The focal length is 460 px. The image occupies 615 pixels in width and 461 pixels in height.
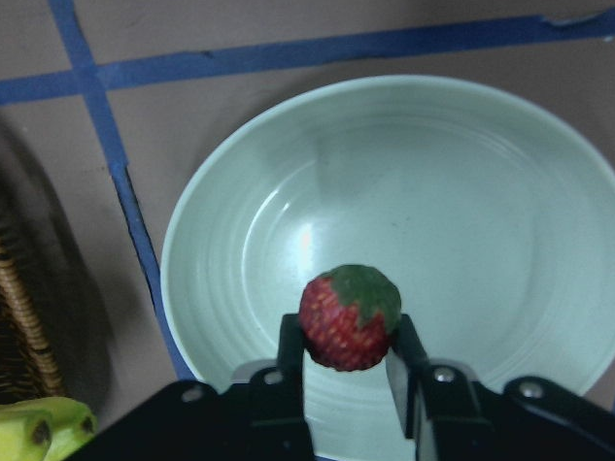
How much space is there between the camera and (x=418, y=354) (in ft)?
0.407

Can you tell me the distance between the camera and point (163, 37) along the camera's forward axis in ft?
0.564

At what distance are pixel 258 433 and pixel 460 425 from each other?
0.037m

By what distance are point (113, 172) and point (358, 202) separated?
107mm

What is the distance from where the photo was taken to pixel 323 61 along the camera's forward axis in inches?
6.74

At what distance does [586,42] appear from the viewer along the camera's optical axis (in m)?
0.162

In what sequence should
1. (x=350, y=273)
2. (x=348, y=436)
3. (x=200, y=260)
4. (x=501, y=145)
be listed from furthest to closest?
(x=348, y=436), (x=200, y=260), (x=501, y=145), (x=350, y=273)

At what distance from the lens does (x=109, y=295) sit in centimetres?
23.1

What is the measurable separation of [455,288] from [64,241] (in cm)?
18.5

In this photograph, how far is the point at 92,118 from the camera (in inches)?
7.44

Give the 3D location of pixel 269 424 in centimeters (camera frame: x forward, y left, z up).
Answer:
(8.6, 0.7, -3.7)

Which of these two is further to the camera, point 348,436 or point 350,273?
point 348,436

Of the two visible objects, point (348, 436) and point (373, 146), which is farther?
point (348, 436)

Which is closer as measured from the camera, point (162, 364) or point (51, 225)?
point (51, 225)

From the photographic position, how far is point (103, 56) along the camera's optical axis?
0.177 metres

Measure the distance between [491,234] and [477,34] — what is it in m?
0.081

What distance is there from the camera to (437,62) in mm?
169

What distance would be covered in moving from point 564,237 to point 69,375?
0.865ft

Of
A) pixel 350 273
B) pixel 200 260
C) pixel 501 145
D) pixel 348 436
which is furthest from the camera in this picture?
pixel 348 436

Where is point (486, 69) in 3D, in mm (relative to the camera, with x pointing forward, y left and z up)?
(169, -67, 61)

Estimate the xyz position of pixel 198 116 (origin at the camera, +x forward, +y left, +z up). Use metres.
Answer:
(0.185, 0.044, 0.046)

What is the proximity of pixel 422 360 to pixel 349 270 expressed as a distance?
3.7cm

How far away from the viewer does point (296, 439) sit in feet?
0.268
